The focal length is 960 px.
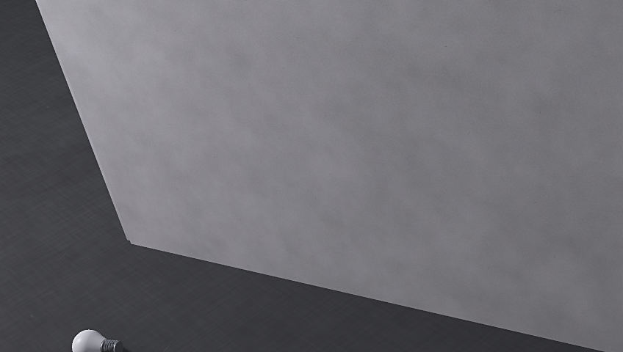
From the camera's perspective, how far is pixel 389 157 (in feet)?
2.01

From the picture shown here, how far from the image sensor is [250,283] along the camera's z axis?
29.37 inches

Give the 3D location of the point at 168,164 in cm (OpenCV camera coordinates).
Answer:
(-11.1, -0.9, 74.1)

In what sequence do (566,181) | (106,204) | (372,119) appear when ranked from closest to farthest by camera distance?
1. (566,181)
2. (372,119)
3. (106,204)

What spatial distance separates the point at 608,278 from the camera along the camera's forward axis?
571 millimetres

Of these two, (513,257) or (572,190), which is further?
(513,257)

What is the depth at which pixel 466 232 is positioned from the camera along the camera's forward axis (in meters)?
0.61

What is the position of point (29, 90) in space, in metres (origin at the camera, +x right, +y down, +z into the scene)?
(-0.349, -0.106, 1.181)

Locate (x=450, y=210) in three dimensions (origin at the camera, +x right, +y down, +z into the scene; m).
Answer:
(0.089, 0.022, 0.609)

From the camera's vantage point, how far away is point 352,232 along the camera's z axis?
2.200 ft

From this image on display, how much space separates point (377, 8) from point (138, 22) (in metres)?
0.20

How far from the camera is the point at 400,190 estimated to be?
624mm

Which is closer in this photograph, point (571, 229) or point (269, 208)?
point (571, 229)

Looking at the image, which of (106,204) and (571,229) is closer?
(571,229)

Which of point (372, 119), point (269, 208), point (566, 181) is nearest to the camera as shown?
point (566, 181)

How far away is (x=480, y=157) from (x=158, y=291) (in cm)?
31.1

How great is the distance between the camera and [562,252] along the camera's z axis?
1.901 ft

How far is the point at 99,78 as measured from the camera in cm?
72.8

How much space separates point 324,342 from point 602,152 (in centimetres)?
24.6

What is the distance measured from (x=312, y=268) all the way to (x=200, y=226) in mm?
106

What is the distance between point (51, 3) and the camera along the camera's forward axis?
0.71m

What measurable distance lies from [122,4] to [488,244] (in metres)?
0.30

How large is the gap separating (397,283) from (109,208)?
33.4 centimetres
